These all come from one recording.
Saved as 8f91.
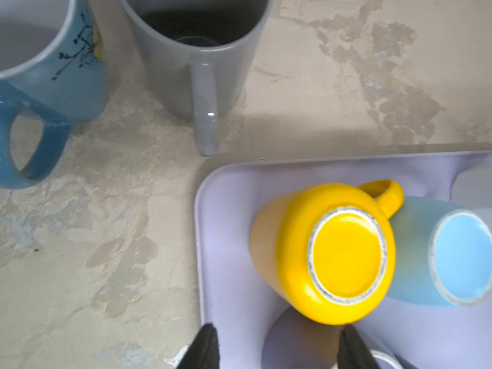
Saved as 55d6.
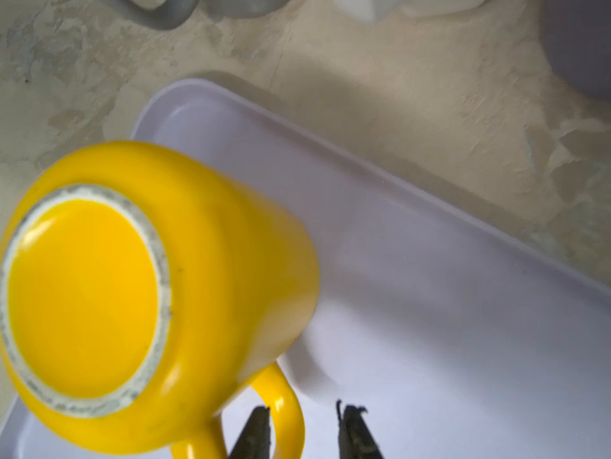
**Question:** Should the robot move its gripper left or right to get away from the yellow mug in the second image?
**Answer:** right

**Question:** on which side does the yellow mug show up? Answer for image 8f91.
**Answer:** right

